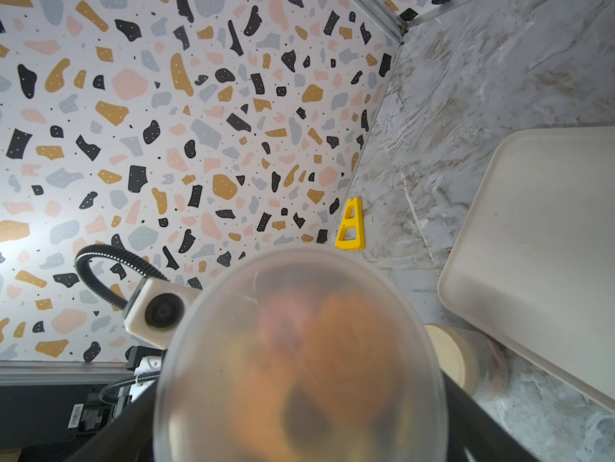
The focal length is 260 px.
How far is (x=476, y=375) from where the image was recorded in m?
0.286

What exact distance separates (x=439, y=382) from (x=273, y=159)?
2.146ft

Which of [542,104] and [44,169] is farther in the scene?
[44,169]

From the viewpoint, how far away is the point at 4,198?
1.586 ft

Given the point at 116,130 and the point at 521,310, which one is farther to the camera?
the point at 116,130

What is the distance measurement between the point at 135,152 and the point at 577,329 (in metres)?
0.770

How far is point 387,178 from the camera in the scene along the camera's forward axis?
1.962 feet

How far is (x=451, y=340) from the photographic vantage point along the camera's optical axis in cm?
29.6

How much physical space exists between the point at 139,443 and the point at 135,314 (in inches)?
3.63

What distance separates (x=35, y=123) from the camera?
0.476 m

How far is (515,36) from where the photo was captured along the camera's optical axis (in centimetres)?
43.2

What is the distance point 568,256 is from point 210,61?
69.6 cm

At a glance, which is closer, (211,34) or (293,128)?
(211,34)

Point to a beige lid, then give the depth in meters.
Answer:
(454,358), 0.289 meters

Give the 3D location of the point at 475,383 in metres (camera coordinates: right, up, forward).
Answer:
(0.181, -0.154, 0.283)

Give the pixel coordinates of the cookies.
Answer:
[322, 360]

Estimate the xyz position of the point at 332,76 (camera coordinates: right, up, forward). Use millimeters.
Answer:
(65, 382, 686)

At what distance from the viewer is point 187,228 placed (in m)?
0.637

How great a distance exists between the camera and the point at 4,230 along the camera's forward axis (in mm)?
493
